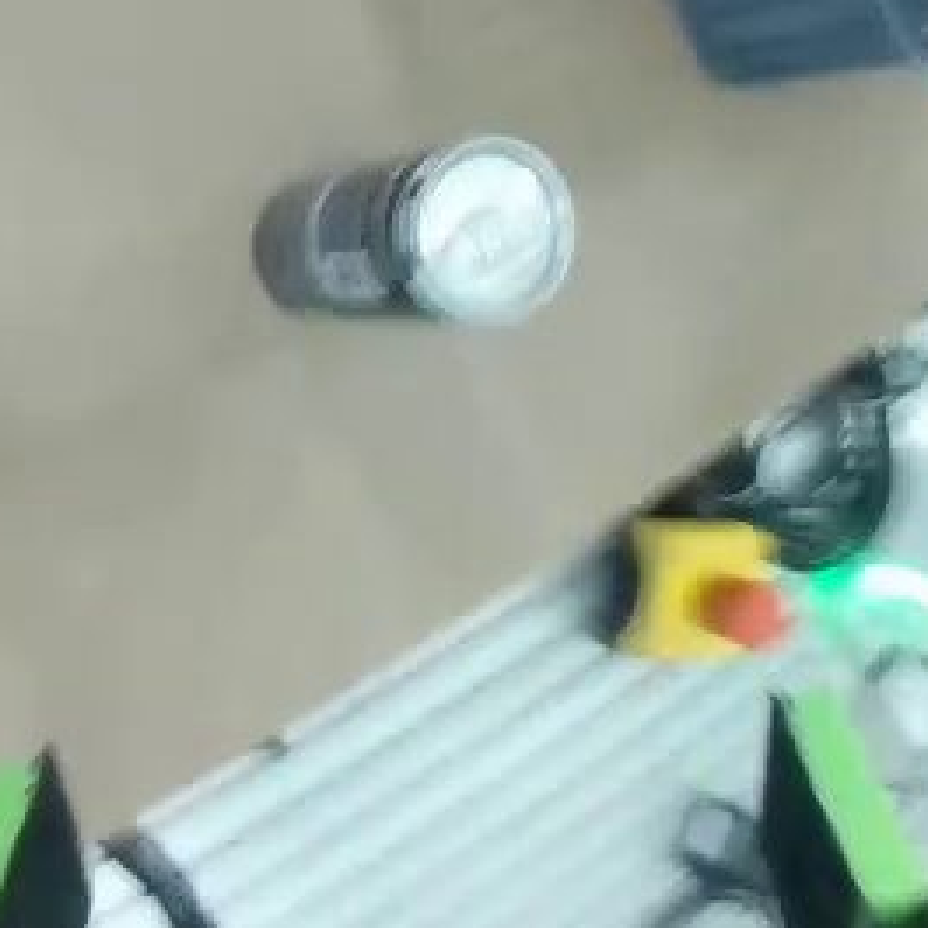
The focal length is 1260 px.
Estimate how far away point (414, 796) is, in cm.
68.5
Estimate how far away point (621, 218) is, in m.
0.554
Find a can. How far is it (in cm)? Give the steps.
Position in the image: (456, 232)
Edge pixels: (414, 155), (414, 316)
Apparent span = 316 − 155 = 161 px
Actual span ≈ 4.8 cm
Depth = focal length × actual span ÷ apparent span = 1260 × 4.8 ÷ 161 = 37.6 cm
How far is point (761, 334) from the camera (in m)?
0.594
